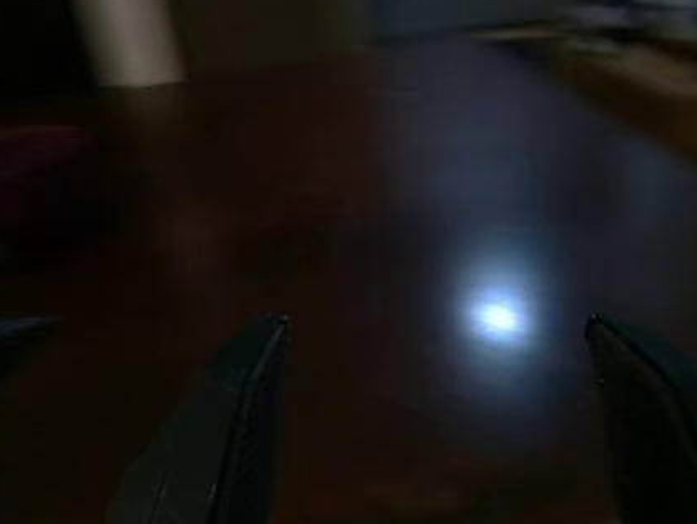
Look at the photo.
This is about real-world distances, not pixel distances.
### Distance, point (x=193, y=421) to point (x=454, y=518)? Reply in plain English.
It's about 18.4 centimetres.

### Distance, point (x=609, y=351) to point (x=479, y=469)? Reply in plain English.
It's about 16.4 centimetres.

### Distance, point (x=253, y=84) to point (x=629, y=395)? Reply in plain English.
It's about 82.1 centimetres.

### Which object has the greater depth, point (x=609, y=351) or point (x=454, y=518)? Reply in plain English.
It would be point (x=454, y=518).

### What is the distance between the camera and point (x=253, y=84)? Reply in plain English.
Depth: 85.9 centimetres.

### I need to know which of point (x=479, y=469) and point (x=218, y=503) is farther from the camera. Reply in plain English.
My answer is point (x=479, y=469).

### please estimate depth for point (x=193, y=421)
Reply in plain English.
8.0 centimetres from the camera.

